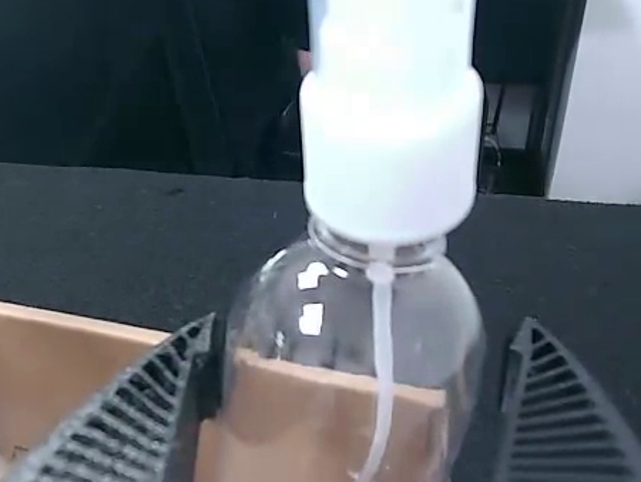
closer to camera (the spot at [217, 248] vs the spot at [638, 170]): the spot at [217, 248]
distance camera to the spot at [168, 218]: 0.276 m
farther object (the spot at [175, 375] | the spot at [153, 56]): the spot at [153, 56]
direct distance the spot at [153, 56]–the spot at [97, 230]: 0.283 m
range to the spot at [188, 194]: 0.291 m
